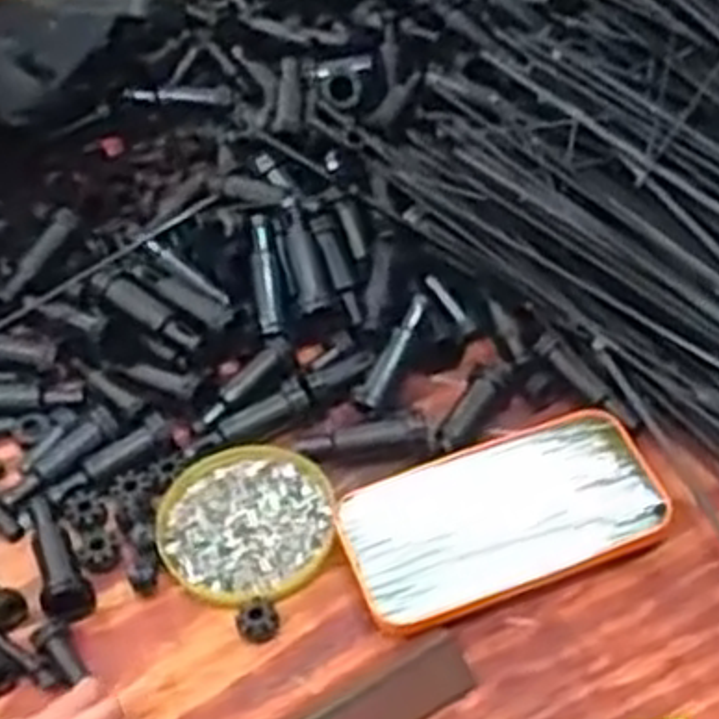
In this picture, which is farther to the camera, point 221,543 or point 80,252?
point 80,252

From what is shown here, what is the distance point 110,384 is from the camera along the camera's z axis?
64.7 centimetres

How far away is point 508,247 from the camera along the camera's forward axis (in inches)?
25.73

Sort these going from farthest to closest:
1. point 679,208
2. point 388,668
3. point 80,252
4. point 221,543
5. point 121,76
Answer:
point 121,76 → point 80,252 → point 679,208 → point 221,543 → point 388,668

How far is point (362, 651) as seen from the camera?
20.85 inches

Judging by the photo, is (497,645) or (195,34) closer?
(497,645)

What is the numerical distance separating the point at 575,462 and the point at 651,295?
0.336 ft

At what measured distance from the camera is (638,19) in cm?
69.5

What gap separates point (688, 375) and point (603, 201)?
113 millimetres

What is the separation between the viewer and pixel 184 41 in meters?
0.832

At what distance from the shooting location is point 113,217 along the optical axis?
0.734 m

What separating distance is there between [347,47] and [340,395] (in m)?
0.281

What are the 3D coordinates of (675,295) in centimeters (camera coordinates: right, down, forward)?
(15.9, -3.2, 61.8)

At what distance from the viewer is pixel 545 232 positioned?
65.5 centimetres

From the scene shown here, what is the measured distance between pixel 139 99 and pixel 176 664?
0.390 metres

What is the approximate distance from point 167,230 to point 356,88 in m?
0.150

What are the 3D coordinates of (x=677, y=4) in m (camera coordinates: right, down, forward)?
(0.174, -0.194, 0.680)

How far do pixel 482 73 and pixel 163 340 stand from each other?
0.822 feet

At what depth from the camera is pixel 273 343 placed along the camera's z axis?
2.106 feet

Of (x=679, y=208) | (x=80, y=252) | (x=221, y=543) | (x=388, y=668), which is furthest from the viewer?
(x=80, y=252)

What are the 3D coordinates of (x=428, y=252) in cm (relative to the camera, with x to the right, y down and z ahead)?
(3.7, -5.6, 65.5)

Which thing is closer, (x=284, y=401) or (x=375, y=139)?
(x=284, y=401)

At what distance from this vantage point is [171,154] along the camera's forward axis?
77.2 cm
